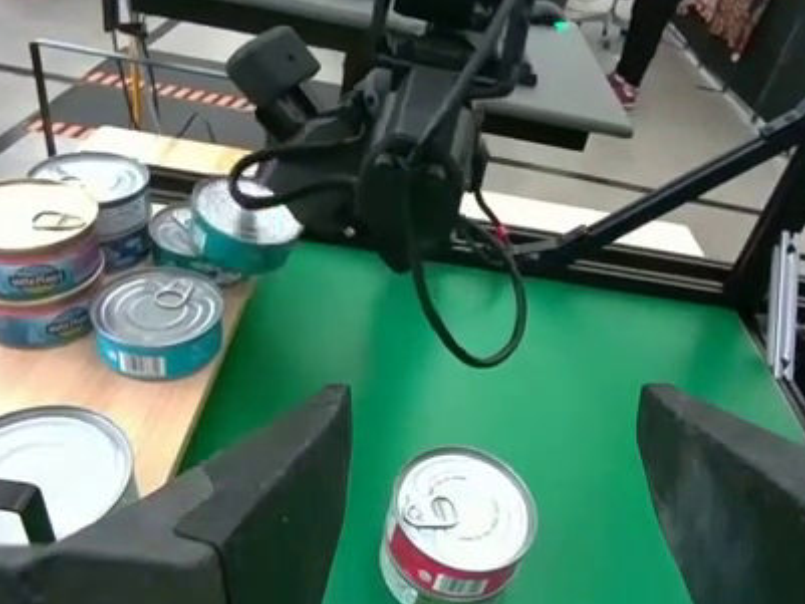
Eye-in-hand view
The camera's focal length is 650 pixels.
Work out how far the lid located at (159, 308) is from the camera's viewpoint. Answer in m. about 0.444 m
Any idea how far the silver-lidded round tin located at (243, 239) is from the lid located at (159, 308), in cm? about 8.0 cm
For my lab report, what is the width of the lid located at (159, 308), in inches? about 3.2 in
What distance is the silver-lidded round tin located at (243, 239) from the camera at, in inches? about 19.2 in
